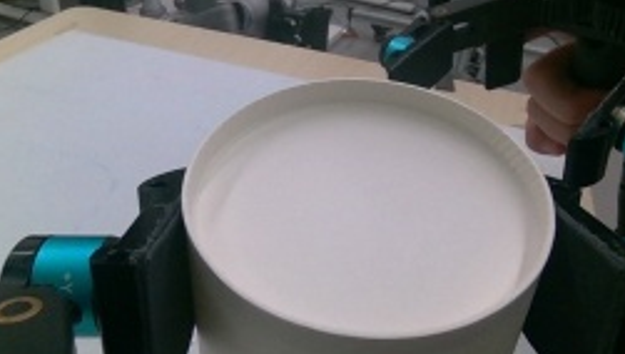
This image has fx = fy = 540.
Q1. Give the depth of point column 588, row 250 relative to the camera. A rough figure will do. Answer in a sentence.
A1. The distance between the lens and point column 588, row 250 is 79 mm.

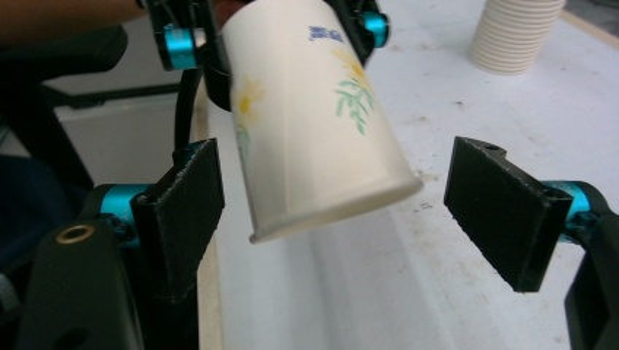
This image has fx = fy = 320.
Q2. Give the depth of point column 501, row 292 relative to the camera. A rough figure will do. Answer in a sentence.
A2. The distance between the lens and point column 501, row 292 is 204 mm.

